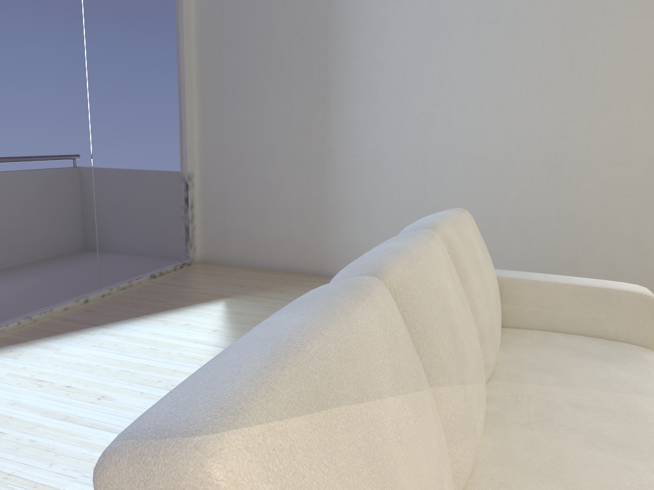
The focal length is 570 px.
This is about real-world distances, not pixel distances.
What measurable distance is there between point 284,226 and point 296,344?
12.6 feet

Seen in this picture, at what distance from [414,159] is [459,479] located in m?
3.14

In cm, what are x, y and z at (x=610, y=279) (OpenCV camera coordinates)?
(188, 23, 375)

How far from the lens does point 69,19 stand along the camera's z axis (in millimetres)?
3392

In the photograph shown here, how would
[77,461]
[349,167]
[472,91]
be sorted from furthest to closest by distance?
[349,167], [472,91], [77,461]

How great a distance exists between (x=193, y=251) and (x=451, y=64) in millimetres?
2534

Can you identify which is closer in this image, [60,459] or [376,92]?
[60,459]

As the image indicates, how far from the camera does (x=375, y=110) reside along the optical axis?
4.10 meters

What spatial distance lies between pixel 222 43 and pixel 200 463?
4373 mm

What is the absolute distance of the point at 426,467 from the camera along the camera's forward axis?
86 cm

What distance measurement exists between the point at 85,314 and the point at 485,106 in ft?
9.54

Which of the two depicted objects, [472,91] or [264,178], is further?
[264,178]

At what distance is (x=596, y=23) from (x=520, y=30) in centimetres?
45

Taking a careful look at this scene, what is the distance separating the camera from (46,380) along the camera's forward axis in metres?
2.53

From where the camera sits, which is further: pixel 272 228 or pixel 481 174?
pixel 272 228

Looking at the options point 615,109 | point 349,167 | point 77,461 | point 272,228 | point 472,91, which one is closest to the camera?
point 77,461

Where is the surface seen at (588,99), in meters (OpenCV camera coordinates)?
(1.67, -0.93, 3.61)

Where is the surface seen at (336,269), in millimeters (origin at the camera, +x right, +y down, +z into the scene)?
(72, 192, 4433)

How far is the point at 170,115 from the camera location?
438cm

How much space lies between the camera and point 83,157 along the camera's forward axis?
3.59 m

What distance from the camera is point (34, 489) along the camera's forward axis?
176 cm

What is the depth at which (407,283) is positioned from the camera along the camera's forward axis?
3.72ft

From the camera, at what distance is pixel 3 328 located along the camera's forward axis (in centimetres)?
310
